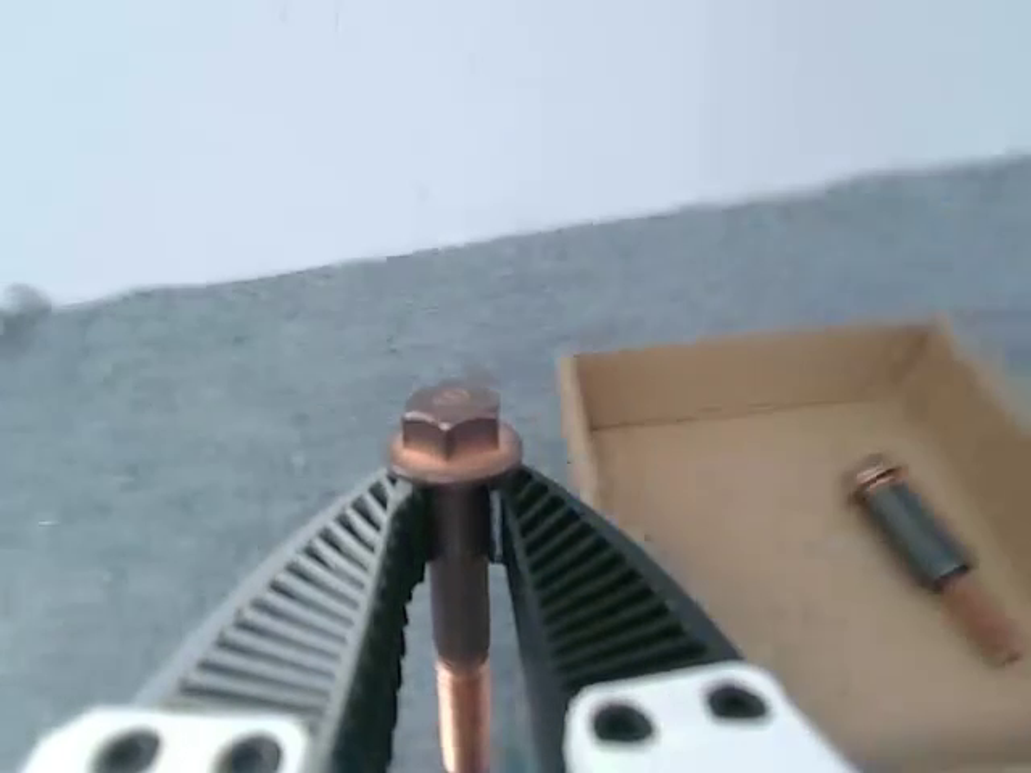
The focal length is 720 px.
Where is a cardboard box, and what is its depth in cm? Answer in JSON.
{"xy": [714, 446], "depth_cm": 26.7}
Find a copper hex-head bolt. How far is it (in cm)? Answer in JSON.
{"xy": [453, 446], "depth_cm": 11.0}
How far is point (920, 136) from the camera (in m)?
0.40
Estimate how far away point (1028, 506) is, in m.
0.24
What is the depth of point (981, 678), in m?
0.21
